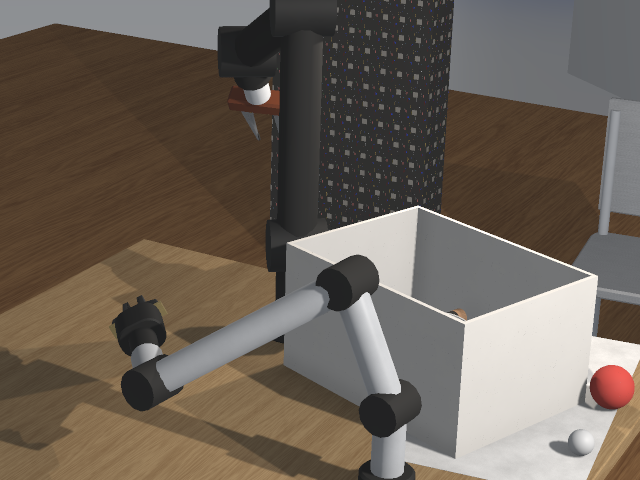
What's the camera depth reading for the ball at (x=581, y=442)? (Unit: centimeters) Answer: 219
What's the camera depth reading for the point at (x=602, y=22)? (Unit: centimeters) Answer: 729
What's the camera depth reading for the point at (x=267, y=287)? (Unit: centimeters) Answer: 278
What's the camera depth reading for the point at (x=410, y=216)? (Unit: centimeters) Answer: 256
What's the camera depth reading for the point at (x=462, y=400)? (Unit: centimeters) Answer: 216
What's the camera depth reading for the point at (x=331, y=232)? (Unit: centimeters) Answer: 244
